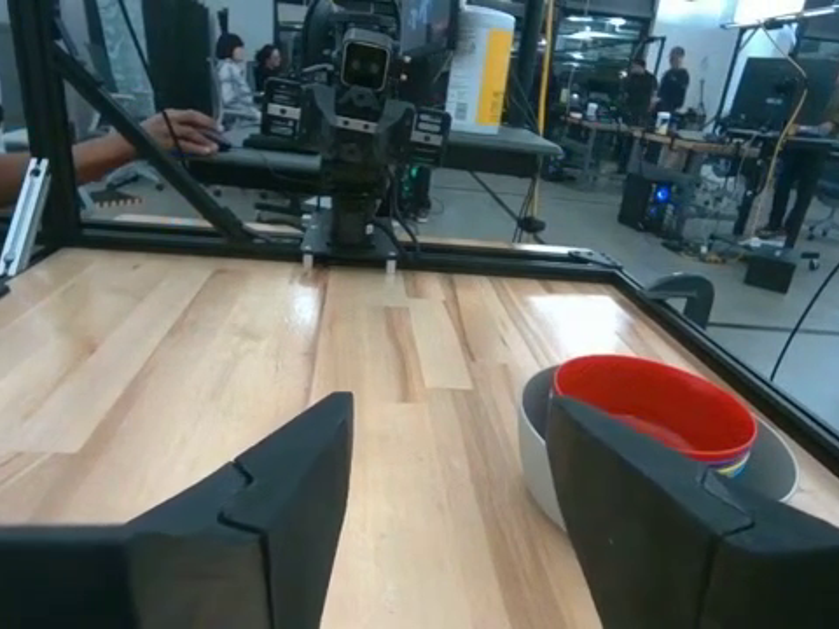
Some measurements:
the grey outer bowl at pixel column 768, row 477 left-right relation to gripper: Right
range to the red bowl at pixel column 663, row 400 from gripper tips: 0.325 metres
remaining gripper advance to the grey outer bowl at pixel column 768, row 477: 0.175 metres
